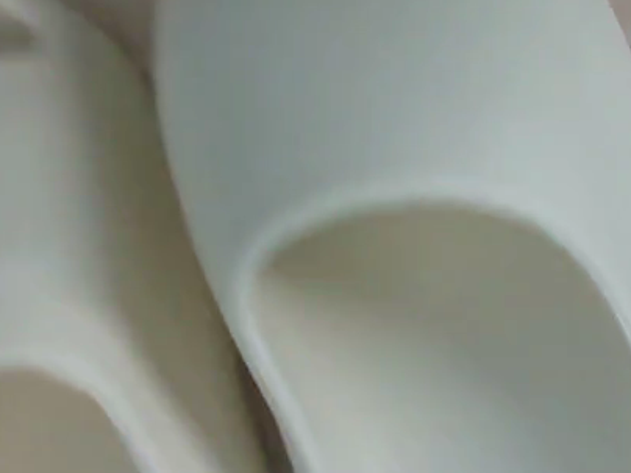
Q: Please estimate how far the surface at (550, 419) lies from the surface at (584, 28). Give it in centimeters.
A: About 9.0 centimeters.
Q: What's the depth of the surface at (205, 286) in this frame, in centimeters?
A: About 31.9 centimeters.
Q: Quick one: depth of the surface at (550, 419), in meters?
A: About 0.322 meters.
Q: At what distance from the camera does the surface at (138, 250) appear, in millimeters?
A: About 315 millimeters.
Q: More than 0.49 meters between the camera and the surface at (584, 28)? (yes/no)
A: No.
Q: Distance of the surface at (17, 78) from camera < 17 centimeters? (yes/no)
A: No.
